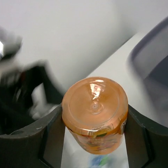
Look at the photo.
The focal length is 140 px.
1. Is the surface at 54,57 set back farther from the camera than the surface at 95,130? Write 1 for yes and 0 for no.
1
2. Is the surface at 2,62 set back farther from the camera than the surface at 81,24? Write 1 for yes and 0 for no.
0
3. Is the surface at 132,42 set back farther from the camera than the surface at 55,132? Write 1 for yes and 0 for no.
1
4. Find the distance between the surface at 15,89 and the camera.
Close to 10.2 inches.
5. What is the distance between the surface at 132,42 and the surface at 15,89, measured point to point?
Around 28.8 inches.
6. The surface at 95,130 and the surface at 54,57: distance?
Around 28.8 inches, point to point.
